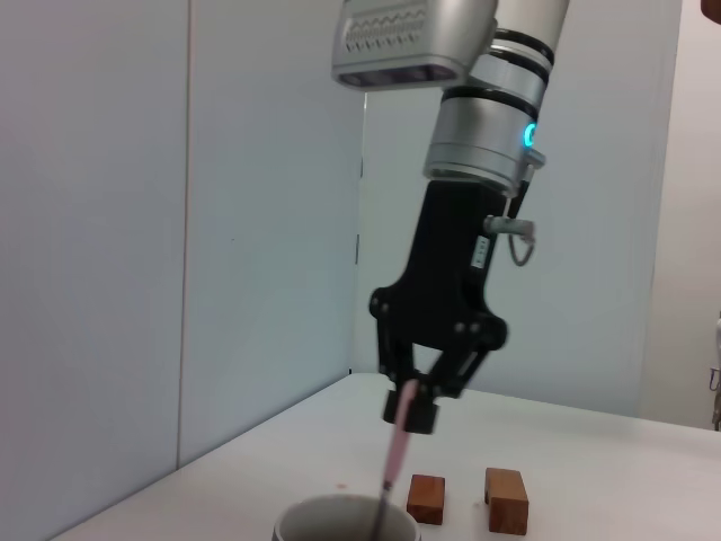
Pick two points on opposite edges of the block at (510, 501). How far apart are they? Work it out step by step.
Physical span ≈ 3.5 cm
Endpoints: (485, 500), (529, 503)
Span in pixels = sqrt((529 - 485)^2 + (503 - 500)^2) = 44 px
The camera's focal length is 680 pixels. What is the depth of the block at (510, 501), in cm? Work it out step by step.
Distance from the camera = focal length * physical span / span in pixels = 680 * 3.5 / 44 = 54.1 cm
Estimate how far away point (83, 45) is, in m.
0.500
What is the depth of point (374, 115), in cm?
99.9
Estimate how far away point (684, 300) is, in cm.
279.6
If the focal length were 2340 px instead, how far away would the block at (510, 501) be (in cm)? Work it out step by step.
Distance from the camera = focal length * physical span / span in pixels = 2340 * 3.5 / 44 = 186.1 cm
